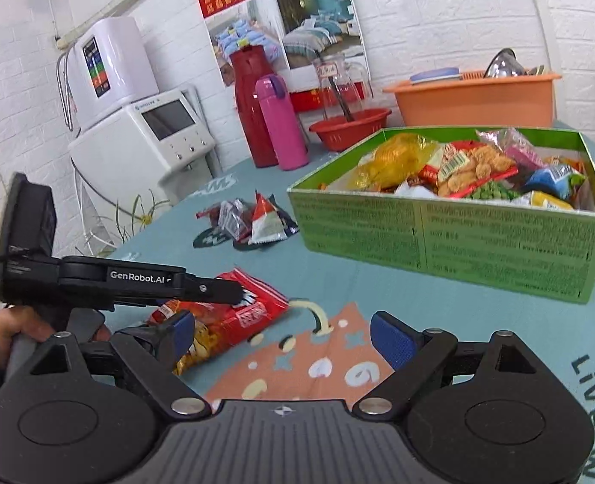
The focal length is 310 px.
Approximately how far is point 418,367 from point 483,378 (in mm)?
17

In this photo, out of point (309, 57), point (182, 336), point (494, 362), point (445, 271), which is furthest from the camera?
point (309, 57)

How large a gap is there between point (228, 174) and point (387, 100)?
0.440 m

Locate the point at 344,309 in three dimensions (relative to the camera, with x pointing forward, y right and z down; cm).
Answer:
(24.3, 3.7, 5.2)

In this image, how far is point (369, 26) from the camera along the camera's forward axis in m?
0.600

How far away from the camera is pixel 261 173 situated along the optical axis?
2.267 feet

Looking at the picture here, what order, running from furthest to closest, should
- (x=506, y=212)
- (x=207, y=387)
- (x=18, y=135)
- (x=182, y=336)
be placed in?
(x=18, y=135), (x=207, y=387), (x=506, y=212), (x=182, y=336)

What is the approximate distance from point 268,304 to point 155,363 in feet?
0.558

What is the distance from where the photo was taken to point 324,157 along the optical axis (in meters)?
0.653

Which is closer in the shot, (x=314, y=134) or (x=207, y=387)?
(x=207, y=387)

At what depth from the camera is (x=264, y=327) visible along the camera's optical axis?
9.61 inches

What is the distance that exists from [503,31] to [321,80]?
450 mm

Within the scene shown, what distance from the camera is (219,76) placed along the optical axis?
31.21 inches

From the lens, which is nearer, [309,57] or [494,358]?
[494,358]

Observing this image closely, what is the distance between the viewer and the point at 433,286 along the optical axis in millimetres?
231

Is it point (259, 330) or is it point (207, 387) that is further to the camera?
point (259, 330)

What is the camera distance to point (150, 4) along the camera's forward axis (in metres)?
0.714

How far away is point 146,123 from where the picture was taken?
714 millimetres

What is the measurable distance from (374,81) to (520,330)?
2.198 feet

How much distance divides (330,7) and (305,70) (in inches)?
6.87

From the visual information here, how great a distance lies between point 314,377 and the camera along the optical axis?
193mm

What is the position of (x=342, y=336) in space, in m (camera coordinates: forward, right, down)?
(0.218, 0.032, 0.066)

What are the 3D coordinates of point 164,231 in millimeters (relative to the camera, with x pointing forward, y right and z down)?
(539, -239, -17)
